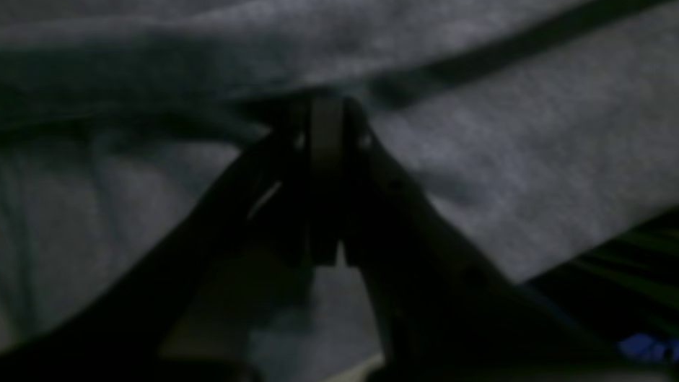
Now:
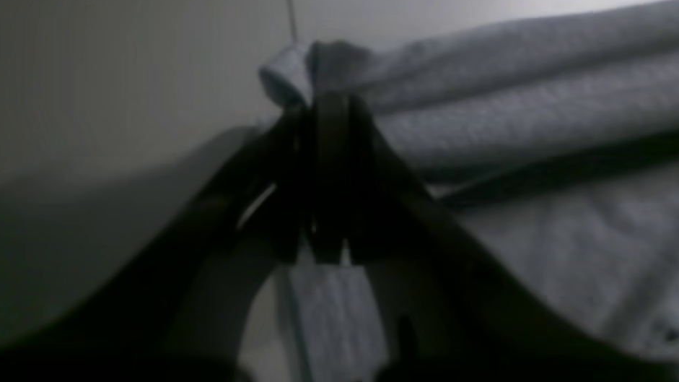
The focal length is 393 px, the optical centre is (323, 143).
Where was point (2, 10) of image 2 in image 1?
out of view
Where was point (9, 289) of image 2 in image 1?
out of view
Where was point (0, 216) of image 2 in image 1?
out of view
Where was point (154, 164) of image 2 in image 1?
out of view
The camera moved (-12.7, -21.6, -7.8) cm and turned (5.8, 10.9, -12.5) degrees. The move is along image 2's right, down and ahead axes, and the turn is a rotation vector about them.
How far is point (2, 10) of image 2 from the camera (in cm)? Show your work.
Match in image 1: out of view, so can't triangulate
Estimated depth: about 14.5 cm
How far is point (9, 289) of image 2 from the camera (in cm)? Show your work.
Match in image 1: out of view, so can't triangulate
Estimated depth: about 14.1 cm
